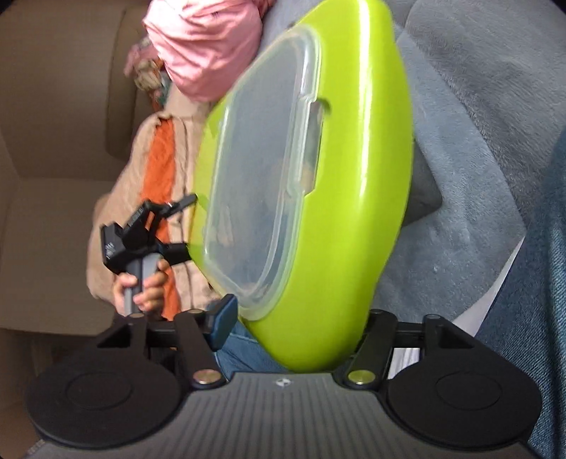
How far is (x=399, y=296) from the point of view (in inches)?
9.84

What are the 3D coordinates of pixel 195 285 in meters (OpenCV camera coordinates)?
(-0.278, 0.134, 0.767)

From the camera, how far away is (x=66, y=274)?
209.1cm

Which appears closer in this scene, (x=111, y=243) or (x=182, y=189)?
(x=111, y=243)

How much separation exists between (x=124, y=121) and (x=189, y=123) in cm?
156.4

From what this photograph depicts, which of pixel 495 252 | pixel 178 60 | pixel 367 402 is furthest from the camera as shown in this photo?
pixel 178 60

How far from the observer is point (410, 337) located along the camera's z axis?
81 mm

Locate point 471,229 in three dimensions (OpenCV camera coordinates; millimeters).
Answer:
(153, -10, 181)

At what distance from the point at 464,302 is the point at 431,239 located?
6.7 centimetres

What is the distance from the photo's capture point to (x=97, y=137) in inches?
77.16

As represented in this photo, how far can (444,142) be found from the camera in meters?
0.193

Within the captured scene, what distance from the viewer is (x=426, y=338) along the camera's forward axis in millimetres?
76

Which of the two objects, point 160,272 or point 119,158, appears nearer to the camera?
point 160,272

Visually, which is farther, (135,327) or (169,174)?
(169,174)

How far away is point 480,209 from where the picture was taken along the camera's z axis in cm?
17.1

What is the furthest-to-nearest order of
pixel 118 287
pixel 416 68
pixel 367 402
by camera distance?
pixel 118 287, pixel 416 68, pixel 367 402

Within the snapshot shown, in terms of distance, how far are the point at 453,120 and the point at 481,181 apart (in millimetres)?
60

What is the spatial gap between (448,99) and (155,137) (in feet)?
3.397

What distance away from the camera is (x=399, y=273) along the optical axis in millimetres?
249

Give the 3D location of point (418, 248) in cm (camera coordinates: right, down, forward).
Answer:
(12.6, 0.6, 23.0)

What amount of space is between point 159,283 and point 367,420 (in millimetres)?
359

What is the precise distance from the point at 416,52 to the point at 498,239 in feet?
0.649

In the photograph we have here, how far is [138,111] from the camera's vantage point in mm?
1829
